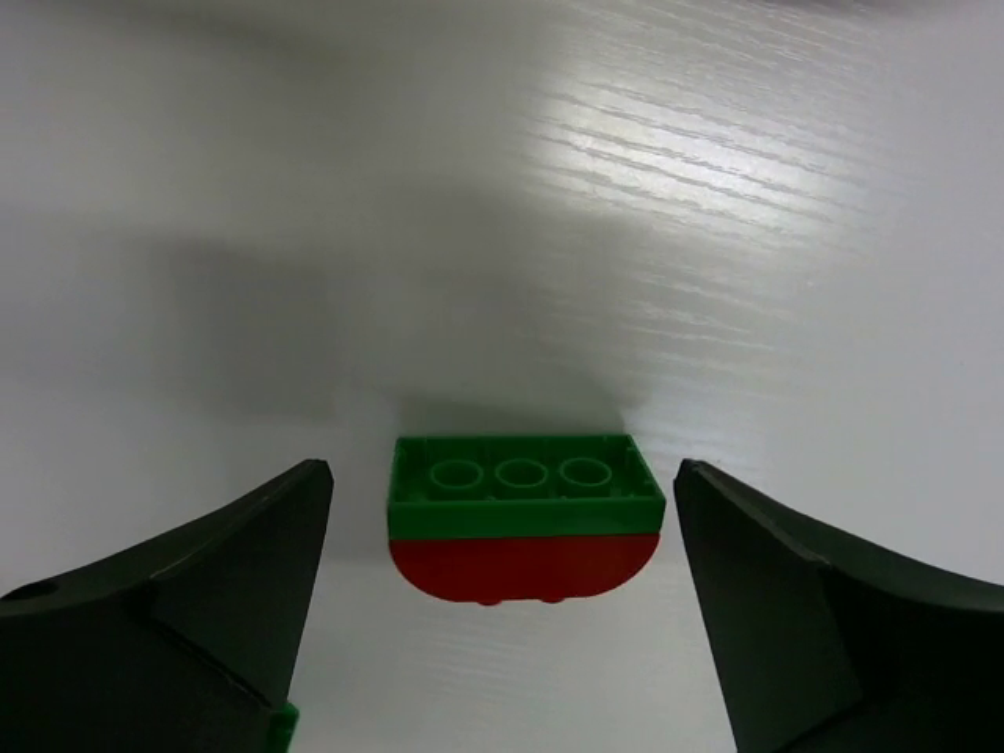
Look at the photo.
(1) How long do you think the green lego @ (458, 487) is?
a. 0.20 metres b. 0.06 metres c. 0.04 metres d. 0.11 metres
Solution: b
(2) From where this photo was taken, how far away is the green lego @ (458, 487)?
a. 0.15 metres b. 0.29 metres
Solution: a
